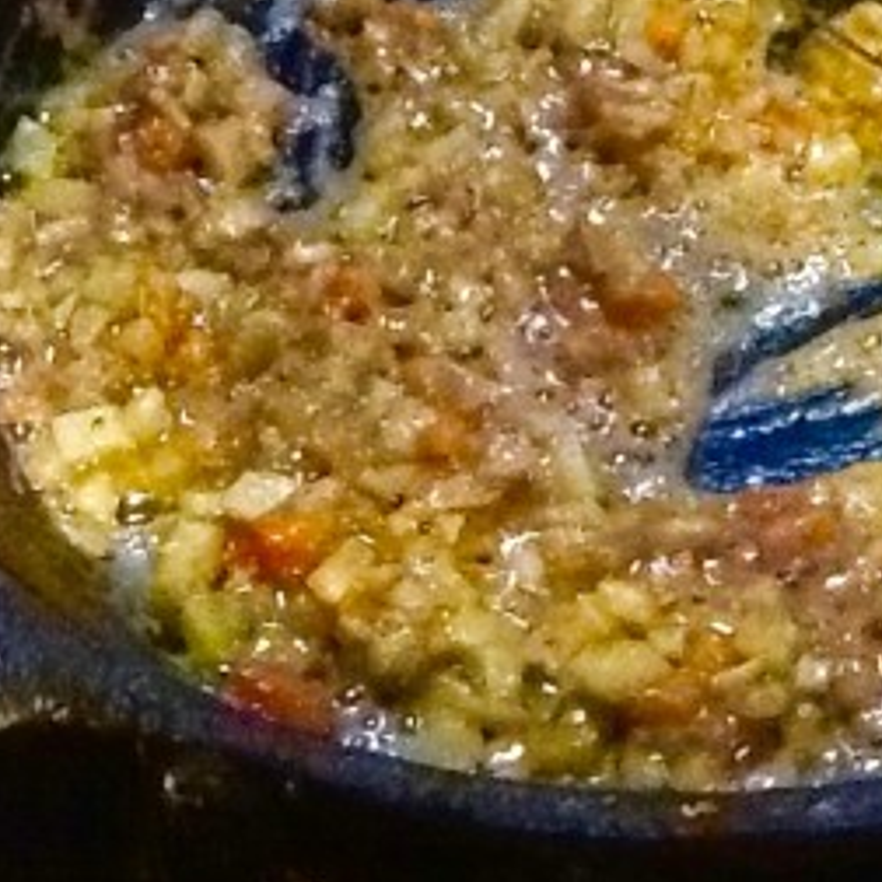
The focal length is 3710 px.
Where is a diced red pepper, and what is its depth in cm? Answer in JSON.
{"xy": [281, 694], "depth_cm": 53.5}
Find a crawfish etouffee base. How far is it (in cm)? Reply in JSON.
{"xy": [656, 313], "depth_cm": 58.3}
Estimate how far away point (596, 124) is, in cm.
60.6
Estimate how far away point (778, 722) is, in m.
0.528
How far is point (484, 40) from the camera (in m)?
0.624
